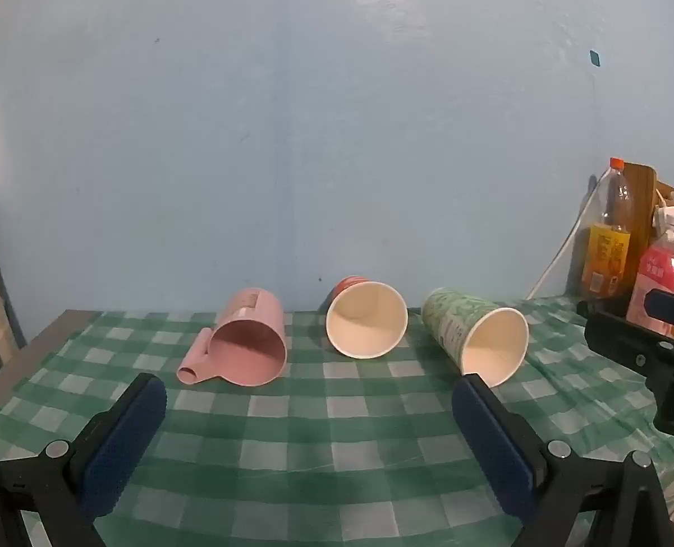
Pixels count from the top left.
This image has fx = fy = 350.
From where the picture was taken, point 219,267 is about 17.6 in away.
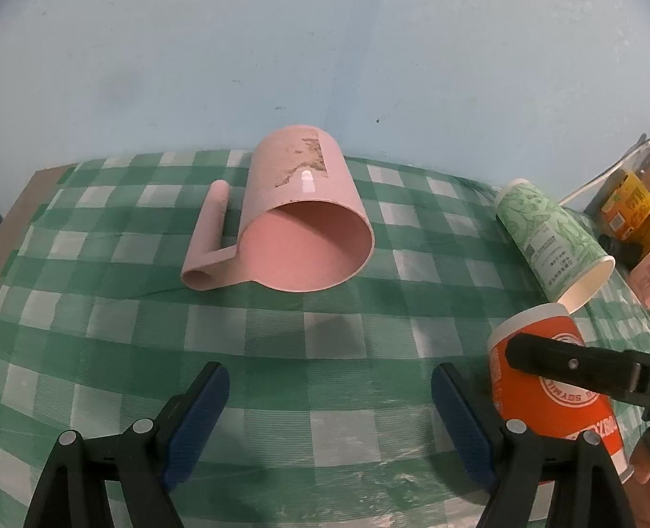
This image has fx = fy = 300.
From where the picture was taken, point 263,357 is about 6.1 in away.
